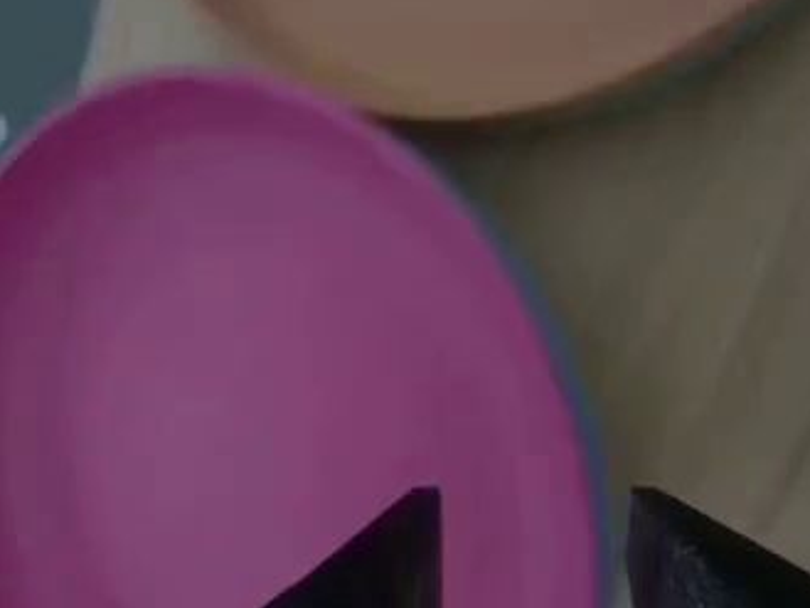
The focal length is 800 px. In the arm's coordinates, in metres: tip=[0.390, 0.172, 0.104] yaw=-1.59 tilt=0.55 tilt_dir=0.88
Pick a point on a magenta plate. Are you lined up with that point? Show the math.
Magenta plate: at (249, 412)
Where the gripper would land: (692, 463)
Gap right in the image ~ -0.097 m
Gap up in the image ~ 0.013 m
Image right, in the arm's axes = (cos(yaw), sin(yaw)) = (cos(-1.59), sin(-1.59)) = (-0.019, -1.000)
Image up, in the arm's axes = (-sin(yaw), cos(yaw)) = (1.000, -0.019)
Move = gap right * image right + gap up * image up = -0.097 * (-0.019, -1.000) + 0.013 * (1.000, -0.019) = (0.015, 0.097) m
New position = tip + move = (0.390, 0.172) + (0.015, 0.097) = (0.405, 0.269) m
Length of the move = sqrt(0.015**2 + 0.097**2) = 0.098 m
Lined up (within 0.02 m)? 0.098 >= 0.02, so no
